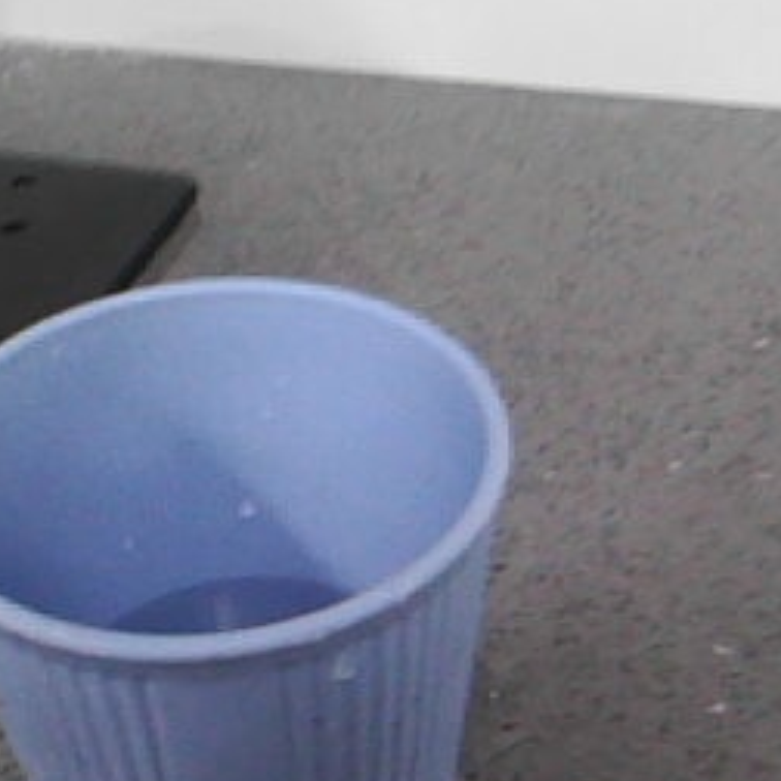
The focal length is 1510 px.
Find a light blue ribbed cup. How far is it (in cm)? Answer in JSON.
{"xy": [175, 469], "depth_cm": 24.8}
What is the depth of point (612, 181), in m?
0.478
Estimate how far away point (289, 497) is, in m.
0.250
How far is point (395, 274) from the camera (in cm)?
44.0
